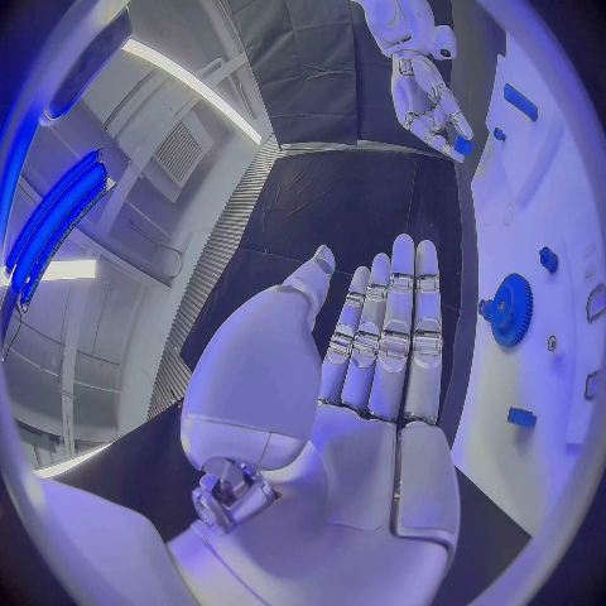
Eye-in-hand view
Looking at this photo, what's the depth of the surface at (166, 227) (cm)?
144.8 cm.
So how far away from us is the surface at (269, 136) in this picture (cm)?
Approximately 167.8 cm.
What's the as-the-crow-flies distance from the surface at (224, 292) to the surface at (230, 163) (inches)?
It's about 56.4 in.
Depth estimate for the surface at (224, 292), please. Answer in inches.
It's about 42.3 in away.
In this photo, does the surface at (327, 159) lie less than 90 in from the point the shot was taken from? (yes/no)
yes
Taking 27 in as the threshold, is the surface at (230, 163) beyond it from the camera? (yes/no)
yes
